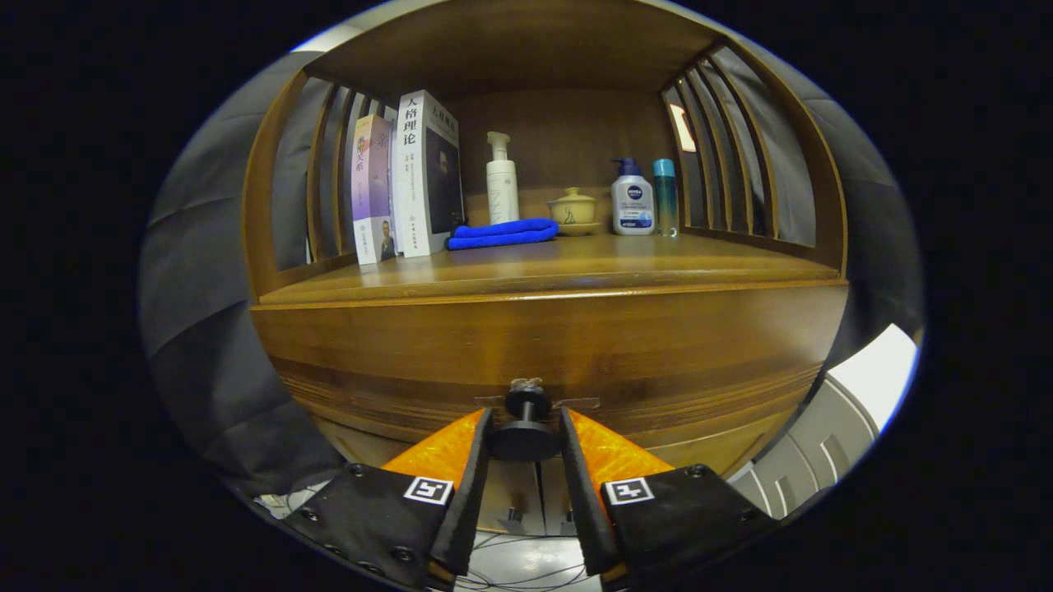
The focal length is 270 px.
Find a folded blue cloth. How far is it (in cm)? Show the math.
Location: (503, 233)
Edge pixels: (449, 239), (558, 228)
Size in the image = √((558 − 449)² + (239 − 228)²) = 110 px
Physical size ≈ 13.2 cm
Depth = focal length × physical size / size in the image = 270 × 13.2 / 110 = 32.4 cm
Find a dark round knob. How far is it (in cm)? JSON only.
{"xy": [526, 432], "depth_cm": 11.5}
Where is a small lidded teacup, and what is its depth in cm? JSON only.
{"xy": [573, 209], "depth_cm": 35.1}
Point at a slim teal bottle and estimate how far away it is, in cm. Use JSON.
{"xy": [665, 196], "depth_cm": 34.5}
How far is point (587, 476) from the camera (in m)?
0.07
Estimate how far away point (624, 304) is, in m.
0.13
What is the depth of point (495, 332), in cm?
14.2
